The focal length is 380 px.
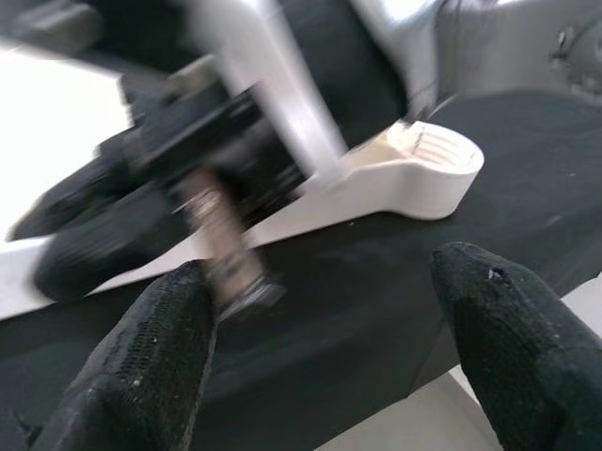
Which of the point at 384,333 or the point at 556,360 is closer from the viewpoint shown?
the point at 556,360

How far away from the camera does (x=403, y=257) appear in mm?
247

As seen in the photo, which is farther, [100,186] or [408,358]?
[408,358]

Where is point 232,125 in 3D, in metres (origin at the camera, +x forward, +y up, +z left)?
(0.099, 0.026, 0.019)

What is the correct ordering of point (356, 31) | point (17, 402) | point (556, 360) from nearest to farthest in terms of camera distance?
1. point (556, 360)
2. point (356, 31)
3. point (17, 402)

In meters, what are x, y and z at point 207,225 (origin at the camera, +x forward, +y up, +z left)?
(0.097, 0.000, 0.025)

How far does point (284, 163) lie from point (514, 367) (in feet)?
0.23

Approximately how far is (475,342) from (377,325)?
0.15 m

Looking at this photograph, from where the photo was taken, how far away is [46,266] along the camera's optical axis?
114mm

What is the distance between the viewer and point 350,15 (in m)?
0.09

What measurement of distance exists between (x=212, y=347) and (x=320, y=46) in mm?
76

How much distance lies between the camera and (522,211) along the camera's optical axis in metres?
0.28

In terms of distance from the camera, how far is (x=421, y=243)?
25.6cm

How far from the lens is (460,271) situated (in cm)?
8.5

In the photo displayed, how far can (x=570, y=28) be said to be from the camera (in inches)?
3.65

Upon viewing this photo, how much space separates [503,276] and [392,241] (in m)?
0.18

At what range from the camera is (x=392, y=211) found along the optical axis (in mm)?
276

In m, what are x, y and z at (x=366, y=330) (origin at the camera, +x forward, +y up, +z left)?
(0.220, -0.061, -0.033)

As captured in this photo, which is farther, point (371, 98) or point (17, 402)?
point (17, 402)

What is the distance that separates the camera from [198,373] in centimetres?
7.9

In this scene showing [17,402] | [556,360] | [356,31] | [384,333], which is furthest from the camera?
[384,333]

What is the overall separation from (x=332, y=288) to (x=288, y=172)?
0.443ft

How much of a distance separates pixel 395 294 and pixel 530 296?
0.544 ft
